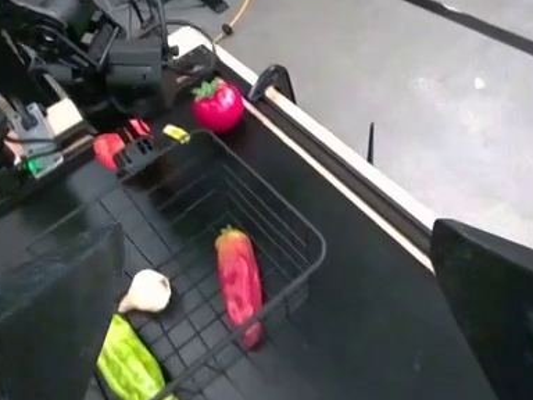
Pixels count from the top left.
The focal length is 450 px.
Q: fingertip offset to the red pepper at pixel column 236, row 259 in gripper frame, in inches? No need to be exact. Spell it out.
Left by one inch, down by nine inches, forward by thirteen inches.
